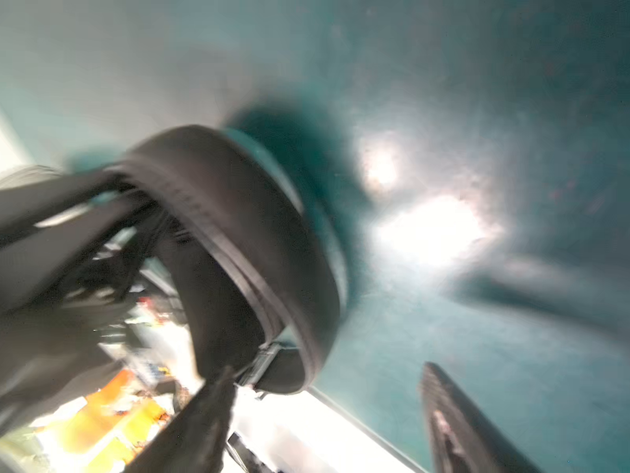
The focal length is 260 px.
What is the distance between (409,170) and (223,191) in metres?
0.067

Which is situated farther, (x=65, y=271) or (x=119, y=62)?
(x=119, y=62)

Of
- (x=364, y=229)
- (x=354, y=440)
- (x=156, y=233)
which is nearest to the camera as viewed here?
(x=364, y=229)

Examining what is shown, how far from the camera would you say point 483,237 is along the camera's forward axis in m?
0.093

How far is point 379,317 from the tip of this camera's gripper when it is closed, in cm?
6.0

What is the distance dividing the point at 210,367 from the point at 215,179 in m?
0.093

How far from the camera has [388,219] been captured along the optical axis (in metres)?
0.112

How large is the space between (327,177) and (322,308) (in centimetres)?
5.3

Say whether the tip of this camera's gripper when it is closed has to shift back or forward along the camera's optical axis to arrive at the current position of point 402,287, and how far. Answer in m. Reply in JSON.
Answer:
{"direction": "forward", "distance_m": 0.029}

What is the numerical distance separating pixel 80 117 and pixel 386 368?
33.8cm

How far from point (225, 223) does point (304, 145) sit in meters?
0.053

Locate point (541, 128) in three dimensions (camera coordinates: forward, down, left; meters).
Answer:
(0.071, -0.027, -0.062)

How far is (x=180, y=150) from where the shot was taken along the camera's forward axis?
0.092m

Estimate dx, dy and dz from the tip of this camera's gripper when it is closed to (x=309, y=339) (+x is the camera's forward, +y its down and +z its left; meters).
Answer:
(0.012, -0.011, 0.004)

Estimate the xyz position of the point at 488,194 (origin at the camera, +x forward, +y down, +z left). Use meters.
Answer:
(0.086, -0.013, -0.057)

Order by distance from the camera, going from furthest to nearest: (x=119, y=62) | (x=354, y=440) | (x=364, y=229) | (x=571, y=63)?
1. (x=354, y=440)
2. (x=119, y=62)
3. (x=364, y=229)
4. (x=571, y=63)

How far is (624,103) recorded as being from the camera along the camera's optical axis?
61 millimetres

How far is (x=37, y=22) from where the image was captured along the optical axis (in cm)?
21.5

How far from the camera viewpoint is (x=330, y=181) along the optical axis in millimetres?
120

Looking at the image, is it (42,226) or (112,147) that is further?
(112,147)

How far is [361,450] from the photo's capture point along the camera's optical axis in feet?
0.768

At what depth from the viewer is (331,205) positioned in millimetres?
126

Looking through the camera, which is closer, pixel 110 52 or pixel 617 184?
pixel 617 184

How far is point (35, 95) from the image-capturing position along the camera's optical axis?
0.997 feet

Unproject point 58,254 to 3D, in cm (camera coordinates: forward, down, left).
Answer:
(9.5, 0.6, 9.2)

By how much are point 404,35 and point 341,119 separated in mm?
32

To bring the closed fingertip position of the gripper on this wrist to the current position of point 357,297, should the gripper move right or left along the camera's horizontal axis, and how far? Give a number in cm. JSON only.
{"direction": "right", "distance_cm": 2.2}
